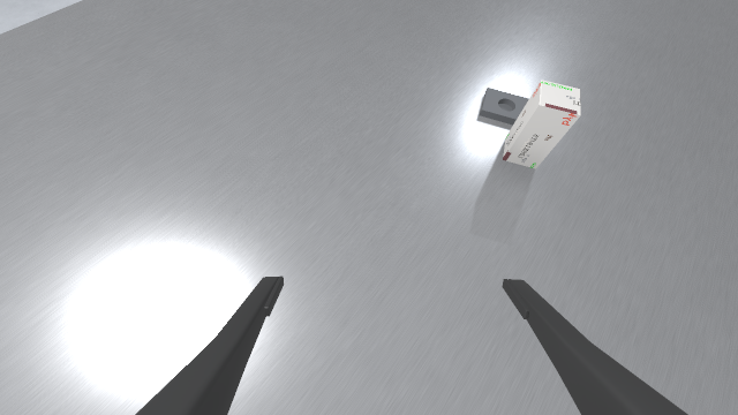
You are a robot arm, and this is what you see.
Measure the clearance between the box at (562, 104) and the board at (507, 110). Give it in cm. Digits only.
2.1

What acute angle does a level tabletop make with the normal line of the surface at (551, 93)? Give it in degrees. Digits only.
90

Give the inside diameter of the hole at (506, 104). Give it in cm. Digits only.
2.0

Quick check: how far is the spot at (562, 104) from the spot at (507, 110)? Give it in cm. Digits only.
10.6

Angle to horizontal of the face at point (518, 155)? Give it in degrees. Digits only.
90

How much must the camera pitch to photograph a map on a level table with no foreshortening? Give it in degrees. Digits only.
29

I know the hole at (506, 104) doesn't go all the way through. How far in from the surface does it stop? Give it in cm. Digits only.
0.7

